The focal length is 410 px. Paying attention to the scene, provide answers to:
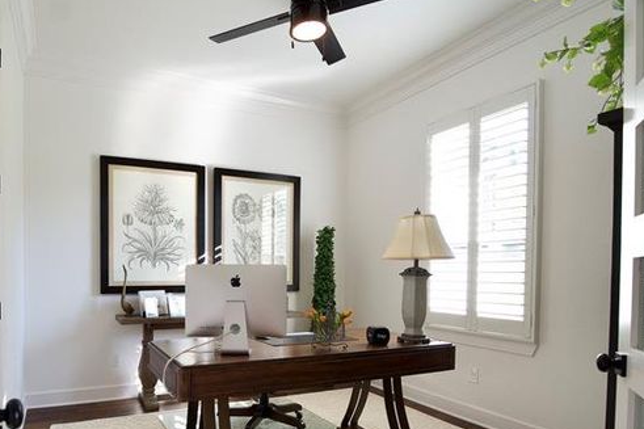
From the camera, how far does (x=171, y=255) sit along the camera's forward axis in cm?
349

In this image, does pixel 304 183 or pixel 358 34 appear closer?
pixel 358 34

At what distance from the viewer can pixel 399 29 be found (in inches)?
134

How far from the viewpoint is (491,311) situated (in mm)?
3266

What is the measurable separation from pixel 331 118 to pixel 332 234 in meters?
1.32

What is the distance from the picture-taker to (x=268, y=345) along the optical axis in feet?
6.97

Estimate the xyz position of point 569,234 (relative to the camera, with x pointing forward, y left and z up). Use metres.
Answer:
(2.97, -1.47, -0.17)

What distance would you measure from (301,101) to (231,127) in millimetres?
826

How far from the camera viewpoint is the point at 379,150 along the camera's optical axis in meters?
4.39

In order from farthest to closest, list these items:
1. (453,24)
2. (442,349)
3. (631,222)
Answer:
1. (453,24)
2. (442,349)
3. (631,222)

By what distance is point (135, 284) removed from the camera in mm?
3283

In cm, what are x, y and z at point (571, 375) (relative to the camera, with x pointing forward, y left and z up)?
(282, -148, -103)

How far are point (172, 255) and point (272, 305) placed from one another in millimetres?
1808

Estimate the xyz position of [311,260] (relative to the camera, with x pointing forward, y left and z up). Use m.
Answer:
(4.38, 0.17, -0.51)

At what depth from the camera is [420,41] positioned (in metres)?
3.62

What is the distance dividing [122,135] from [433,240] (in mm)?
2688

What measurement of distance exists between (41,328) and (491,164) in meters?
3.70

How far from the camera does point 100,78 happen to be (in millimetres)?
3359

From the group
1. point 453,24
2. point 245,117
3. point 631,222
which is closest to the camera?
point 631,222

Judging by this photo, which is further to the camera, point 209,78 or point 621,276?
point 209,78

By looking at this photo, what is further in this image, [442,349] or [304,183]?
[304,183]

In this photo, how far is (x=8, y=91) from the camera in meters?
2.17

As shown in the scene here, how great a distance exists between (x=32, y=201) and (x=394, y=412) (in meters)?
3.08
